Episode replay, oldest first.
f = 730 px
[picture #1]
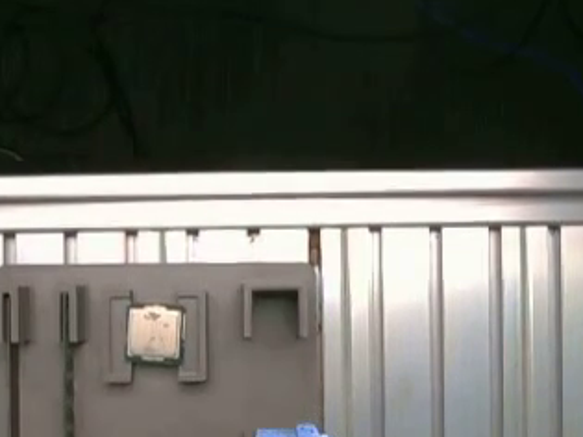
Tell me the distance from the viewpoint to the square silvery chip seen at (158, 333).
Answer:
Approx. 45.0 cm.
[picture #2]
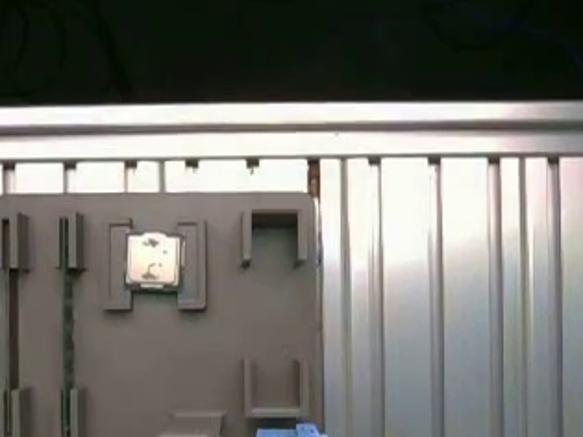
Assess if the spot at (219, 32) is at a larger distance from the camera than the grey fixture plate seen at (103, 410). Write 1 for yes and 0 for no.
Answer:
1
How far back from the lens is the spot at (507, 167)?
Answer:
Approx. 50.0 cm.
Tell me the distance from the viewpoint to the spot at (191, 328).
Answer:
Approx. 46.2 cm.
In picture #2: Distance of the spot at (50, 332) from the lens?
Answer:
Approx. 45.5 cm.
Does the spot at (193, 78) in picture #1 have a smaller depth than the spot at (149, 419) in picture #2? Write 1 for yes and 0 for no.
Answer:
0
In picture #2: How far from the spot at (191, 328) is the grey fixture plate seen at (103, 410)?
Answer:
Approx. 7.7 cm.
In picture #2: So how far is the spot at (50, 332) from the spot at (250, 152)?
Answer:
Approx. 17.4 cm.
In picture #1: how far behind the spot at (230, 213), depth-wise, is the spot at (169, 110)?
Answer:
Approx. 86.3 cm.
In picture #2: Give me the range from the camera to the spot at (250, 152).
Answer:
Approx. 49.0 cm.
